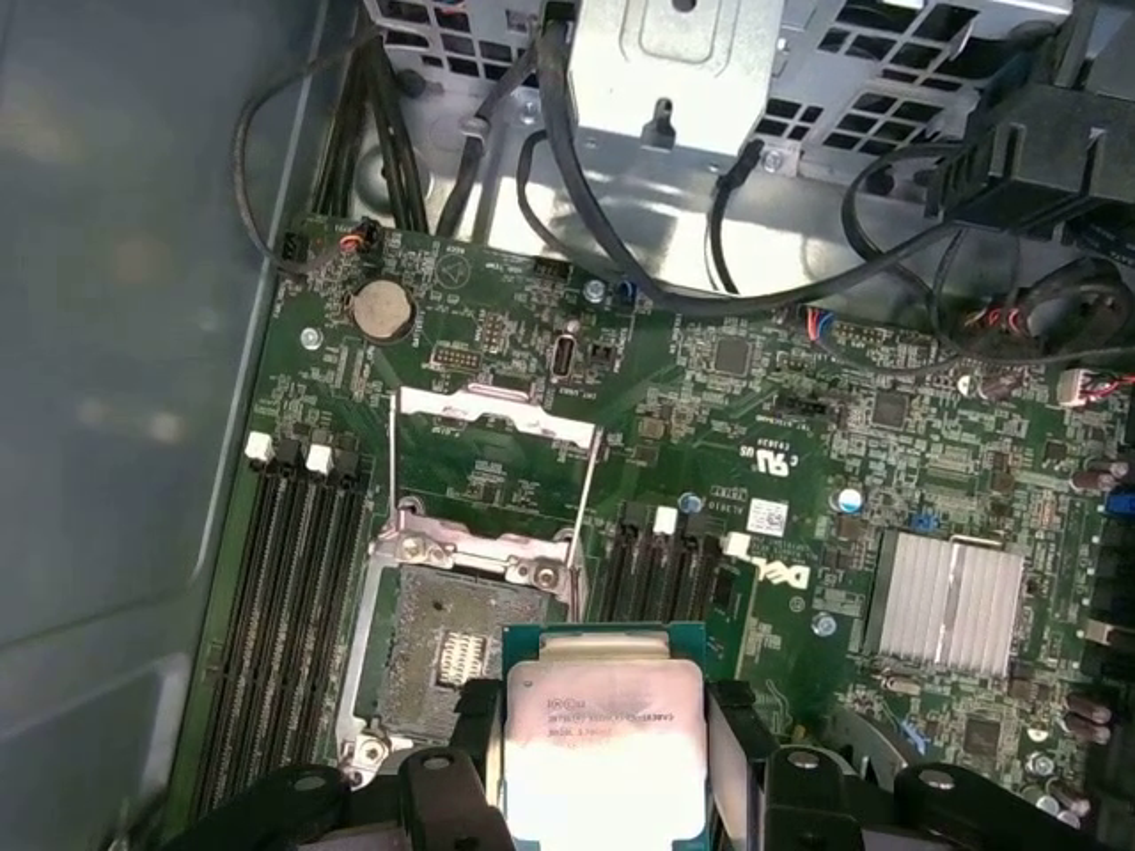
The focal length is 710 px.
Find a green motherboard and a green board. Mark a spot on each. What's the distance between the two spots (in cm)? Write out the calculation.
Green motherboard: at (754, 479), depth ≈ 24.5 cm
Green board: at (727, 412), depth ≈ 24.6 cm
Difference in the image plane ≈ 2.5 cm
Depth difference = 24.6 - 24.5 = 0.1 cm
Straight-line distance = √(difference in the image plane² + depth difference²) = √(2.5² + 0.1²) = 2.5 cm
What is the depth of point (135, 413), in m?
0.185
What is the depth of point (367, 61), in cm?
25.2
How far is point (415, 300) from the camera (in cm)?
24.7
